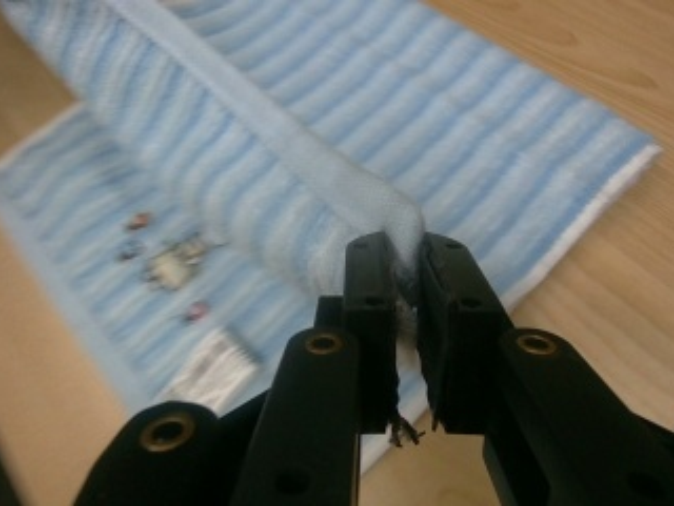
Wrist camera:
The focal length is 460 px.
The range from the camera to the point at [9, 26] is 32 cm.
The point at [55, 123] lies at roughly 27 cm from the camera.
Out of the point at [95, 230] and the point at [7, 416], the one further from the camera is the point at [95, 230].
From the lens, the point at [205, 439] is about 6 cm away.
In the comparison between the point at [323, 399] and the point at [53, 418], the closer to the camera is the point at [323, 399].
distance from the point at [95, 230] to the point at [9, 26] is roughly 19 cm
